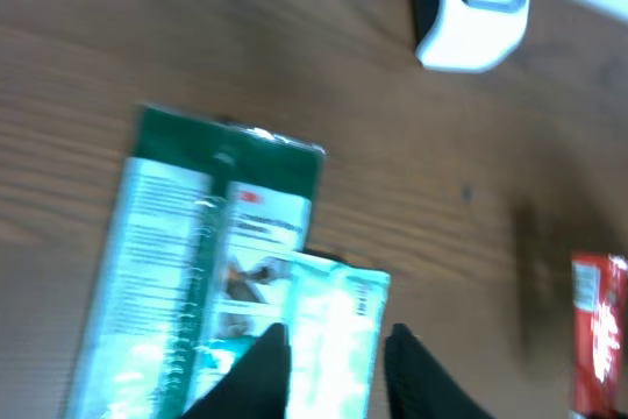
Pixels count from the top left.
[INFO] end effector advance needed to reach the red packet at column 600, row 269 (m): 0.161
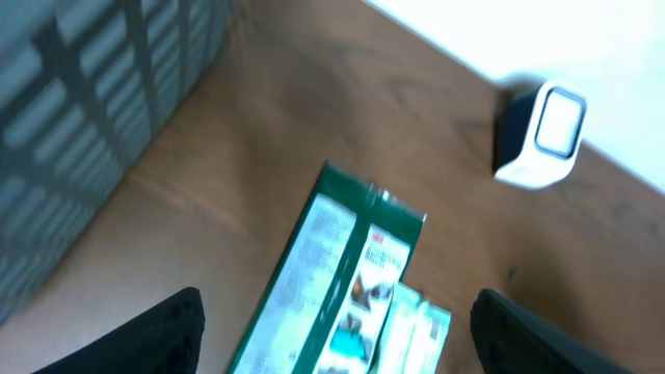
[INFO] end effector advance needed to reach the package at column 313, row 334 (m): 0.162
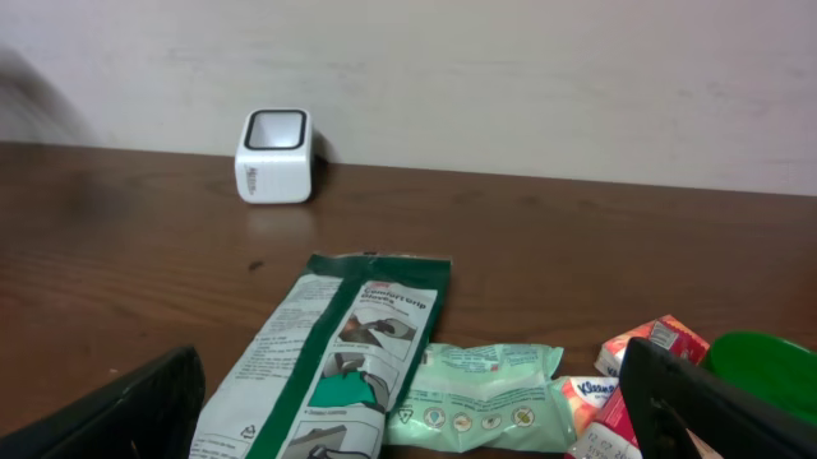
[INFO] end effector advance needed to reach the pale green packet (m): 0.119
